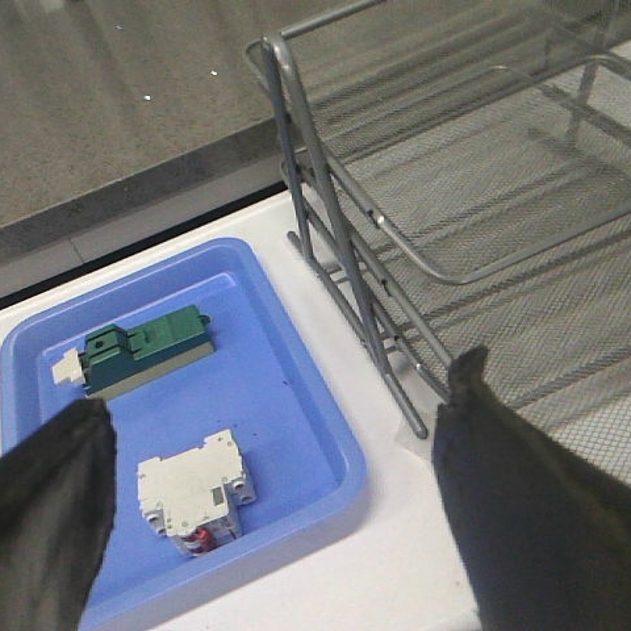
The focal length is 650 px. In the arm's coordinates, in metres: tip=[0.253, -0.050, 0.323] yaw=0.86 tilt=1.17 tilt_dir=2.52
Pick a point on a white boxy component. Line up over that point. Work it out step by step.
White boxy component: at (193, 489)
Going straight down, the gripper lands: below the image
Gap right in the image ~ -0.101 m
Gap up in the image ~ 0.161 m
Image right, in the arm's axes = (cos(yaw), sin(yaw)) = (cos(0.86), sin(0.86)) = (0.652, 0.758)
Image up, in the arm's axes = (-sin(yaw), cos(yaw)) = (-0.758, 0.652)
Move = gap right * image right + gap up * image up = -0.101 * (0.652, 0.758) + 0.161 * (-0.758, 0.652) = (-0.188, 0.028) m
New position = tip + move = (0.253, -0.050) + (-0.188, 0.028) = (0.065, -0.022) m
Length of the move = sqrt((-0.188)**2 + 0.028**2) = 0.190 m
Already lined up (within 0.02 m)? 0.190 >= 0.02, so no
